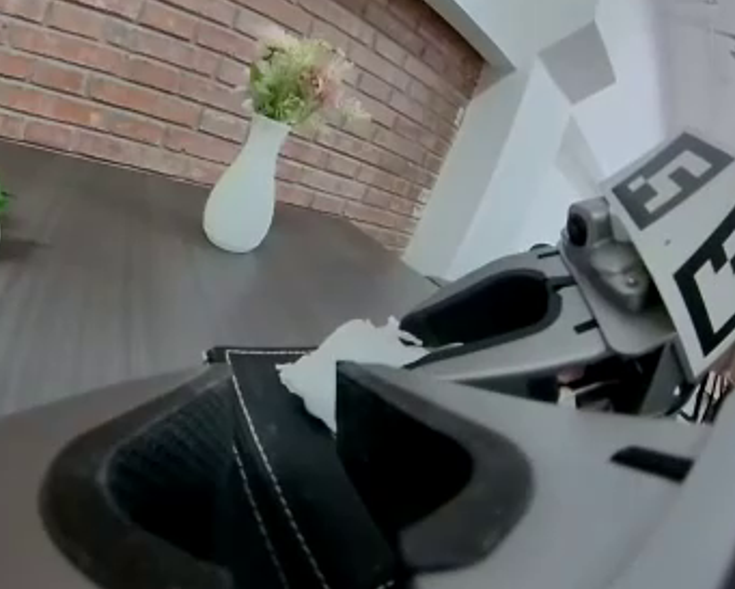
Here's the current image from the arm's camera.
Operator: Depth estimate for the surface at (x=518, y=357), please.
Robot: 0.151 metres
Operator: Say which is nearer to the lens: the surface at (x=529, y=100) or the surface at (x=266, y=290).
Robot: The surface at (x=266, y=290)
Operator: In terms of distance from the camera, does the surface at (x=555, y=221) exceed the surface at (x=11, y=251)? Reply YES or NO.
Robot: YES
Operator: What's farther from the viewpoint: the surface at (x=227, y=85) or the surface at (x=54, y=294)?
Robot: The surface at (x=227, y=85)
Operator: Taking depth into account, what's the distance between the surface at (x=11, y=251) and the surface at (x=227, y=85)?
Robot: 0.551 metres
